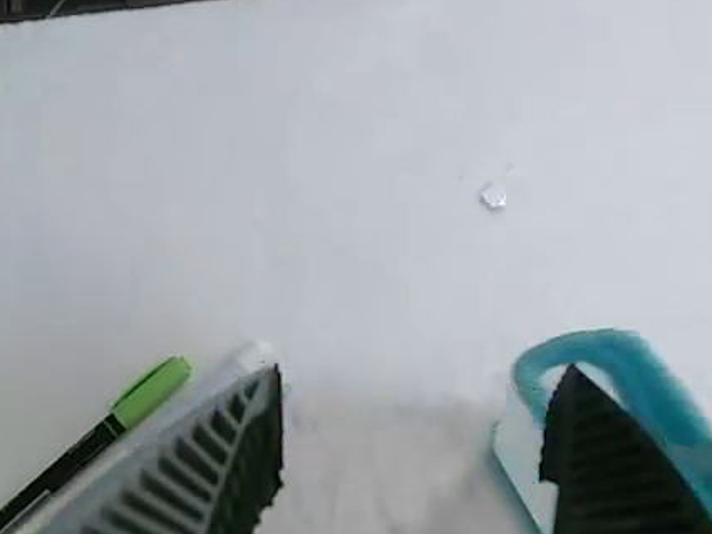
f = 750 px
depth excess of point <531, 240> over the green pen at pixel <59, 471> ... 7 cm
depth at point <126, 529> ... 9 cm
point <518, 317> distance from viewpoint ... 40 cm
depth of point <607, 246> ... 41 cm
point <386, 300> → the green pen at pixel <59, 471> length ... 18 cm
